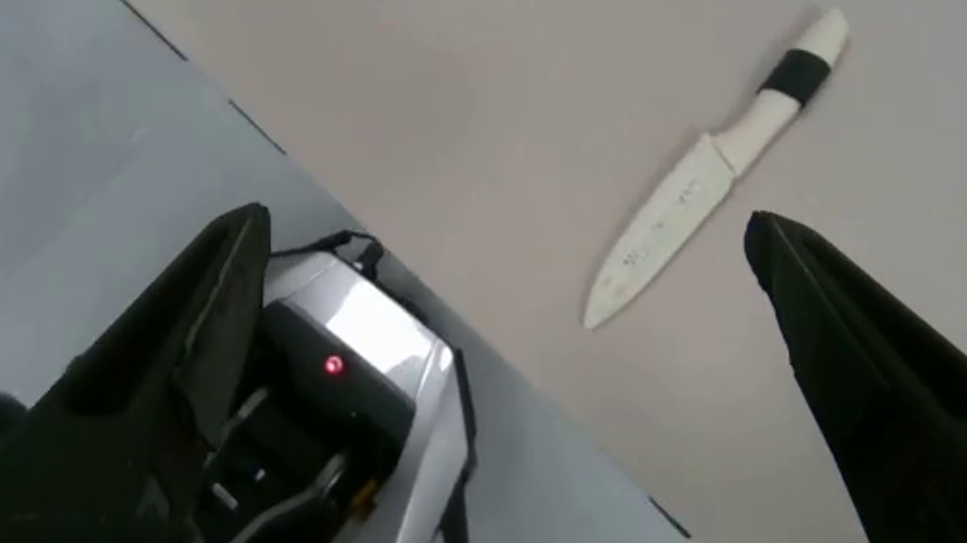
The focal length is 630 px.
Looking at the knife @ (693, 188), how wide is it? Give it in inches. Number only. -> 1.1
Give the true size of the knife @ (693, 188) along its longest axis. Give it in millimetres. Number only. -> 216
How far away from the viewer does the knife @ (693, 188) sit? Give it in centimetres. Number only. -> 33.3
